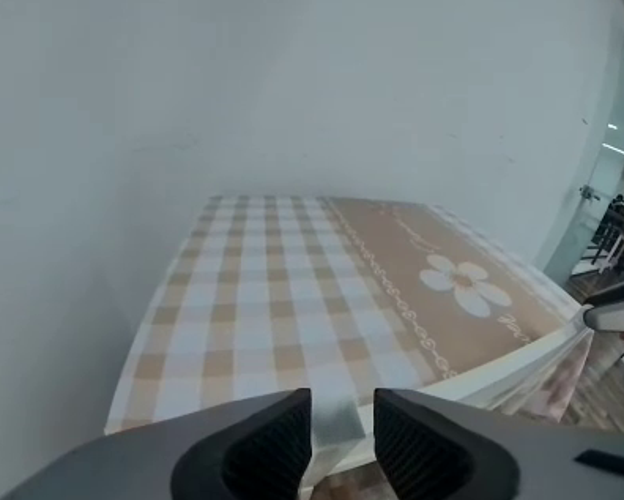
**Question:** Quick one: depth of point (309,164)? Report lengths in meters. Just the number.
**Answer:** 0.718

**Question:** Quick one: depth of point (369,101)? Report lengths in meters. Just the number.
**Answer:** 0.655

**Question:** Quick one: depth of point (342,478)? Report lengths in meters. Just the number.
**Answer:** 0.604

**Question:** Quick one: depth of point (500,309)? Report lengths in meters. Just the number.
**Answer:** 0.308

